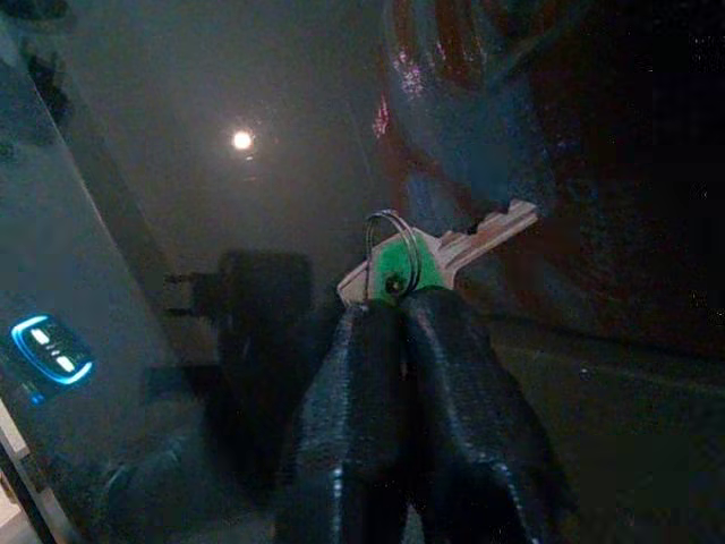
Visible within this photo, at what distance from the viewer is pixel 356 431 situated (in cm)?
6.0

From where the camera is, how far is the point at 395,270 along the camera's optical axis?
0.348 ft

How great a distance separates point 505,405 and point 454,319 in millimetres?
19

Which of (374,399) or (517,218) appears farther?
(517,218)

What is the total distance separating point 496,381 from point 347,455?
0.082 ft

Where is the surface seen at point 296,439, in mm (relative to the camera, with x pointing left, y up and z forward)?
(9, -23, 61)

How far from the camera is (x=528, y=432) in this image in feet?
0.202

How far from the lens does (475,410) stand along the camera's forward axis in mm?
62

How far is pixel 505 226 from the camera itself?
0.121 meters

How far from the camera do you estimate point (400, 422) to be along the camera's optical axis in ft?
0.213

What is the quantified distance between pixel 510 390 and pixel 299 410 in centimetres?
3.1

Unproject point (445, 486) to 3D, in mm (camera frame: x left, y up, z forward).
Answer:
(-11, -29, 60)

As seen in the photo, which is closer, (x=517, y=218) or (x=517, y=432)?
(x=517, y=432)

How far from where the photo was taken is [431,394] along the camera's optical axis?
0.067 meters

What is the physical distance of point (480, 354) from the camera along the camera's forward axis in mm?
73

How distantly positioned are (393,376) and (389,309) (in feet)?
0.060

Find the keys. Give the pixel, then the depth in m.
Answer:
[435, 254], 0.108 m

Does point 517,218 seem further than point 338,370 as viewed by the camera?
Yes
